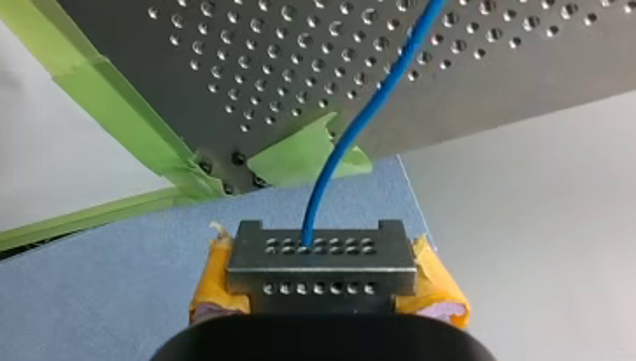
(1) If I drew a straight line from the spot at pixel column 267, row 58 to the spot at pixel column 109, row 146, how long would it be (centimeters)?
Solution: About 15.3 cm.
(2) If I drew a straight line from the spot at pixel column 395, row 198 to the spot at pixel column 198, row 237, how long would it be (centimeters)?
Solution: About 18.8 cm.
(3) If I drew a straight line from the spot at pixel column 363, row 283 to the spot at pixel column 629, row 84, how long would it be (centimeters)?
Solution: About 30.3 cm.
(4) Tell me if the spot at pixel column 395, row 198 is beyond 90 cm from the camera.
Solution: Nope.
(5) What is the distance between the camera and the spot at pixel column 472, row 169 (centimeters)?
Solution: About 51.1 cm.
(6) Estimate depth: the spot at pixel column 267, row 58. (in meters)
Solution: About 0.328 m.
